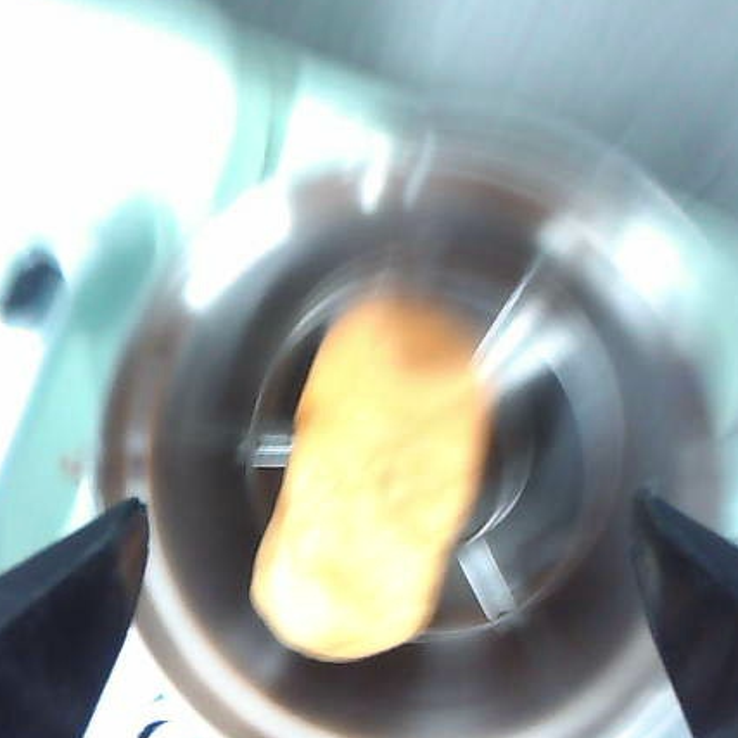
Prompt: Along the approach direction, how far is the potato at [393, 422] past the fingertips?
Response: 6.8cm

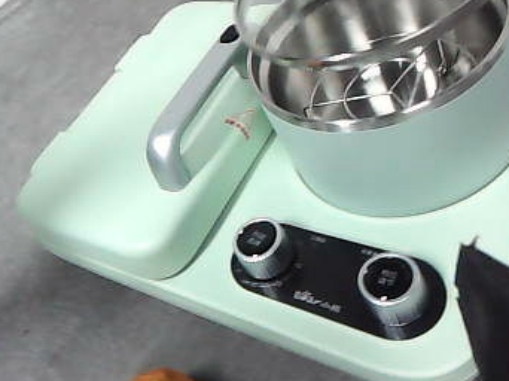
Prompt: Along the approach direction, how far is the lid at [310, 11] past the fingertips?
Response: 29.6cm

